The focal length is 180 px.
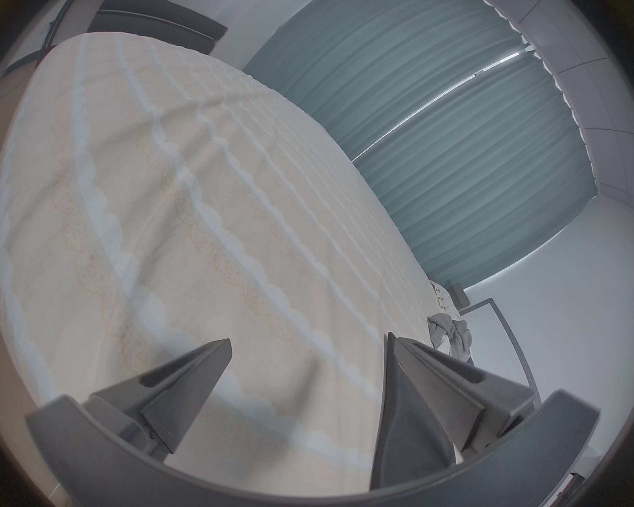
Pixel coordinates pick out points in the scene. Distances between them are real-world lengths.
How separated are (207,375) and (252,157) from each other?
245 mm

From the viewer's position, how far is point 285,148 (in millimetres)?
327

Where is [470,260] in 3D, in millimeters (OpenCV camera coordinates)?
(1521, 63, 1444)

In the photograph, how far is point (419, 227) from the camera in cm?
150.8

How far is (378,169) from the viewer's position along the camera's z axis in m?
1.427

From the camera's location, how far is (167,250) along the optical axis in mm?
90

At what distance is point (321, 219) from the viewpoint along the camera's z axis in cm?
28.5

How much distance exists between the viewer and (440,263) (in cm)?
157.4

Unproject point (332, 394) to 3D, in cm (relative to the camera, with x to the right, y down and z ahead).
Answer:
(1.4, 12.1, 12.9)

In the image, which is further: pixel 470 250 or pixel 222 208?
pixel 470 250

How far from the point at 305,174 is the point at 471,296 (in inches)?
76.95

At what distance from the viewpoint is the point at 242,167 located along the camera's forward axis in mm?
192

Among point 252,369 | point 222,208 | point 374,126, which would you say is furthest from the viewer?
point 374,126

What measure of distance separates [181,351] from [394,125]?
1.757 m

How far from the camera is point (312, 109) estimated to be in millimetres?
1370

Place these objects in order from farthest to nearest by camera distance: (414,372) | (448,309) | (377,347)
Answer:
(448,309)
(377,347)
(414,372)

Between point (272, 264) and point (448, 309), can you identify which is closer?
point (272, 264)

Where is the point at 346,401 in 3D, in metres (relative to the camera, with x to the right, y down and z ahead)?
(0.028, 0.137, 0.135)

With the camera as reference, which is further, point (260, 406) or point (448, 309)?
point (448, 309)

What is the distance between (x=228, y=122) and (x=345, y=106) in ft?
5.164

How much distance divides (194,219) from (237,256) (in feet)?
0.144

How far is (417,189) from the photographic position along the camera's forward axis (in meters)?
1.381

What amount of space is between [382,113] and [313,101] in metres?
0.624
